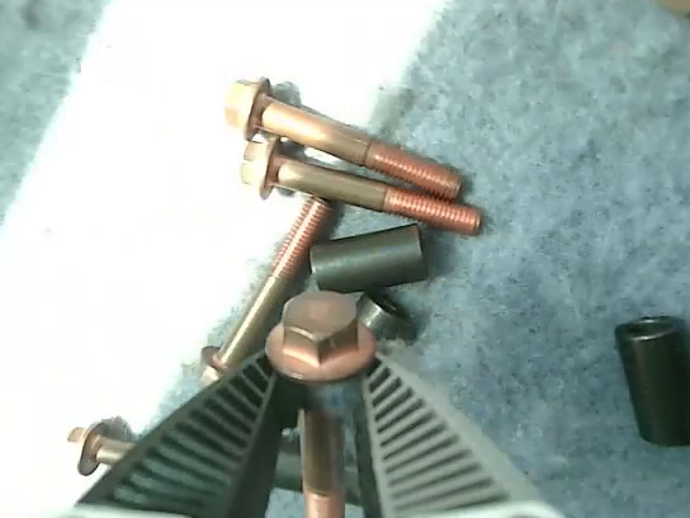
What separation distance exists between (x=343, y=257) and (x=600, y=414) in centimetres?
9.5

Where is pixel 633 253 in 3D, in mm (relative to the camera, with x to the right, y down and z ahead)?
(85, -2, 173)

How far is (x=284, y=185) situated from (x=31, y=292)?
111 mm

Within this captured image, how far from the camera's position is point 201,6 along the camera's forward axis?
0.183 meters

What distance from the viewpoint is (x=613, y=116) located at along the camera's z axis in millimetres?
168

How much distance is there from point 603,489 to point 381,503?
0.449 ft

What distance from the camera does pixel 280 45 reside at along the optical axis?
0.180 m

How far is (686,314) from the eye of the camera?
6.83 inches

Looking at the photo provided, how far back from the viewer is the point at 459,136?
0.176 metres

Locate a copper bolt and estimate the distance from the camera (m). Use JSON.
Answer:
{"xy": [321, 469], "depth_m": 0.125}

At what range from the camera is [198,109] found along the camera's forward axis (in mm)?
189

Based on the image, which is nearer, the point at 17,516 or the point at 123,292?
the point at 123,292

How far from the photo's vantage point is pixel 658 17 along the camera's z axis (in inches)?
6.35

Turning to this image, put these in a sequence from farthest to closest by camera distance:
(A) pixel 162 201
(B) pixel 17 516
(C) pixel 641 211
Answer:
(B) pixel 17 516, (A) pixel 162 201, (C) pixel 641 211

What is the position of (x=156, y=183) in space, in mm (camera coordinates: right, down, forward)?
(-65, -26, 196)

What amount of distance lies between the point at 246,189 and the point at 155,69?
0.163 feet

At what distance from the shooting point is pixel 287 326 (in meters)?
0.109

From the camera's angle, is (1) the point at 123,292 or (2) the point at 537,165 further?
(1) the point at 123,292
